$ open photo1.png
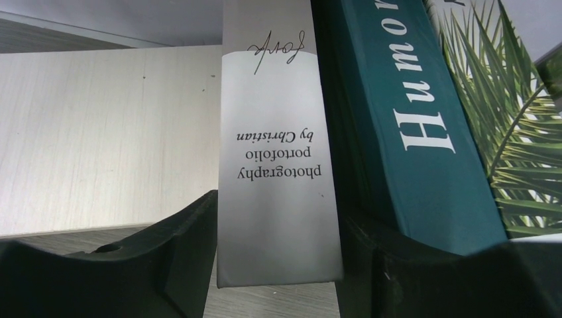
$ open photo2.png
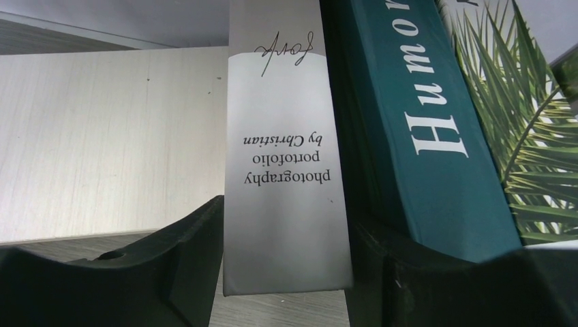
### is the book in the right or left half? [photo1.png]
right

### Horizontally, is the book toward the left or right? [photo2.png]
right

